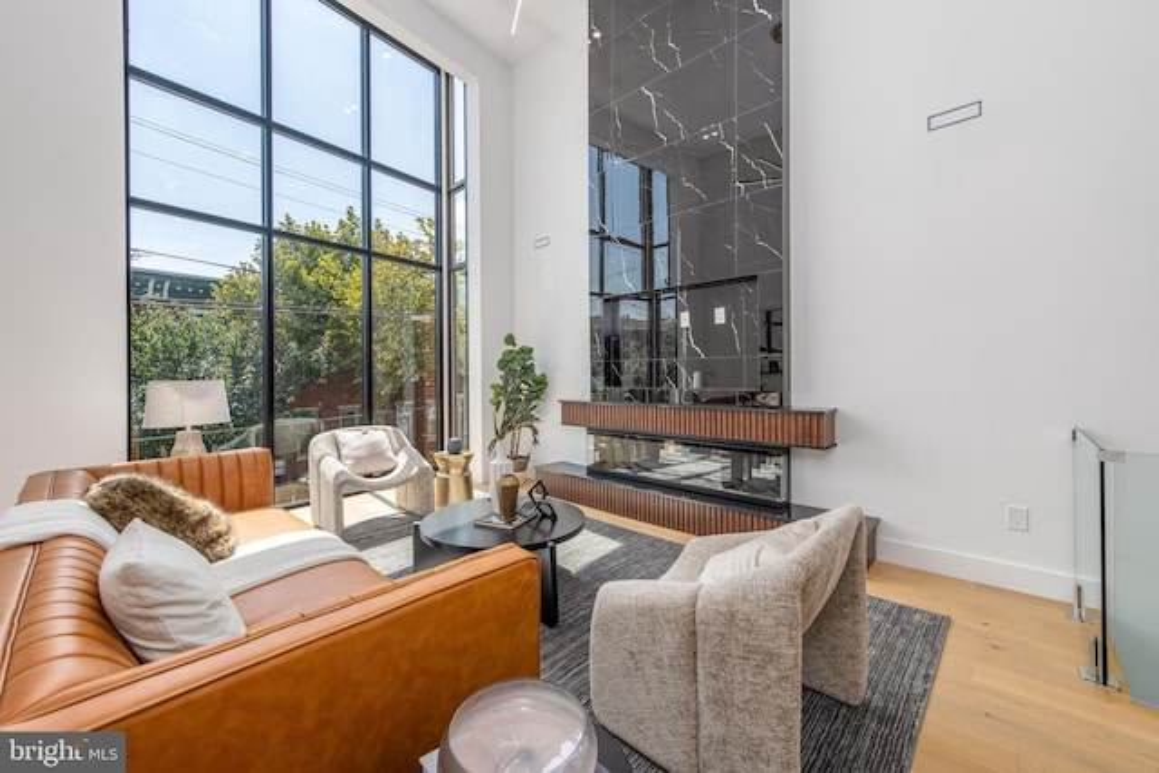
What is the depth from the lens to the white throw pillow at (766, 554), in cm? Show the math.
Edges: (699, 575), (818, 527)
True size parallel to the image plane ≈ 42.6 cm
Size in pixels = √((818 - 699)² + (575 - 527)²) = 128 px
Focal length ≈ 480 px
Depth = focal length · true size / size in pixels = 480 · 42.6 / 128 = 159.8 cm
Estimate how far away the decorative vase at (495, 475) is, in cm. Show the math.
Edges: (500, 445), (495, 514)
True size parallel to the image plane ≈ 37.2 cm
Size in pixels = √((500 - 495)² + (514 - 445)²) = 69 px
Depth = focal length · true size / size in pixels = 480 · 37.2 / 69 = 258.8 cm
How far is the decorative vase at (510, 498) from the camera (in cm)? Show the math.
Edges: (509, 473), (509, 523)
True size parallel to the image plane ≈ 25.2 cm
Size in pixels = 523 - 473 = 50 px
Depth = focal length · true size / size in pixels = 480 · 25.2 / 50 = 241.9 cm
